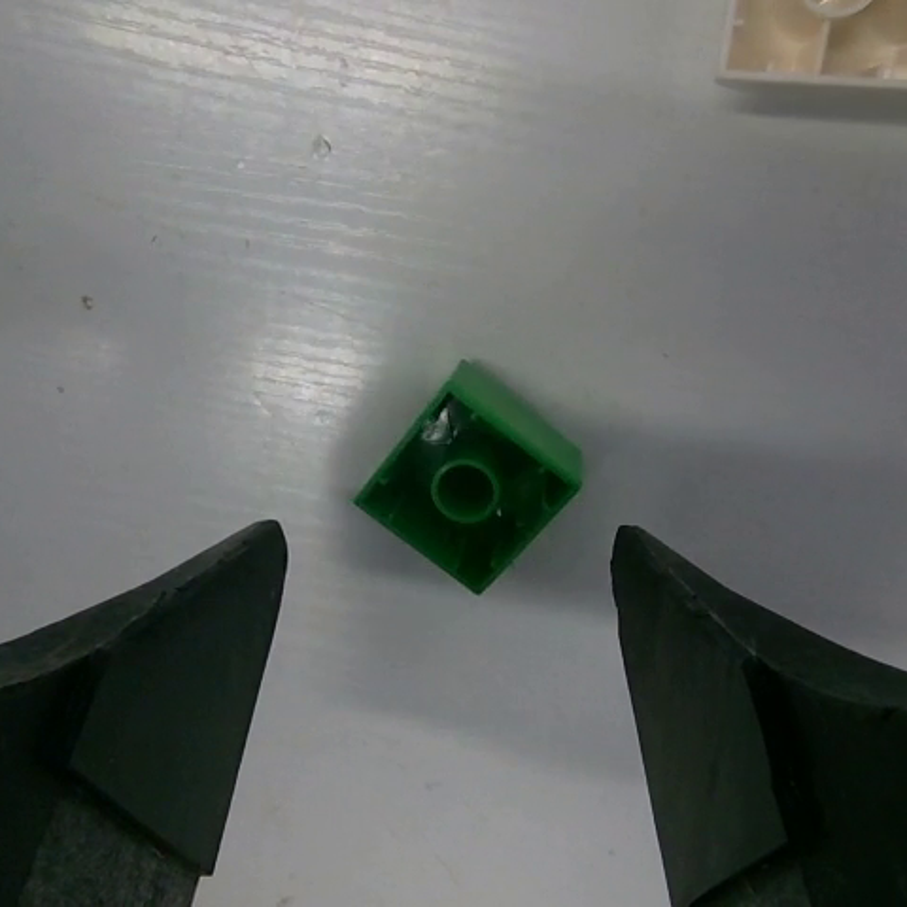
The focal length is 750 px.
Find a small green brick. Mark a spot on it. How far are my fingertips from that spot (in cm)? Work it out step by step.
Where the fingertips would meet: at (445, 541), depth ≈ 14.9 cm
Small green brick: at (467, 477), depth ≈ 14.7 cm
Forward = object depth − fingertip depth = 14.7 − 14.9 = -0.2 cm
Right of the fingertips ≈ 0.4 cm
Down from the fingertips ≈ -1.3 cm
Straight-line distance = √(forward² + right² + down²) = √((-0.2)² + 0.4² + (-1.3)²) = 1.4 cm
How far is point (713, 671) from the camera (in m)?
0.083
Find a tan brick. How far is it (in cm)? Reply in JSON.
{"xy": [883, 48], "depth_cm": 10.5}
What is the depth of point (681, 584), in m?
0.107
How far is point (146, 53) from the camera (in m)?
0.137
